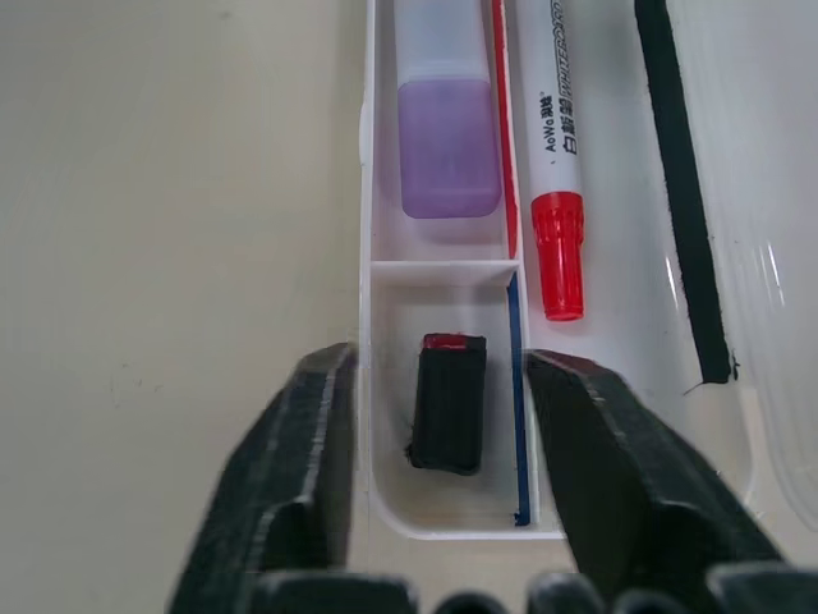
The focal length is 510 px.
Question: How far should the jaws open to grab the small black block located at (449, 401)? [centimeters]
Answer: About 1.5 cm.

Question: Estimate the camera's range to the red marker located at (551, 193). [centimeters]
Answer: About 12.8 cm.

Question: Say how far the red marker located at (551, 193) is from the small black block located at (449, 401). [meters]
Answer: About 0.058 m.

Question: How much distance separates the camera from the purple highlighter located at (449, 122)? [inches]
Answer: About 5.1 in.

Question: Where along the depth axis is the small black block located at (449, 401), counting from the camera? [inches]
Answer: About 4.5 in.

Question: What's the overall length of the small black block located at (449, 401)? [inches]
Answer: About 1.2 in.

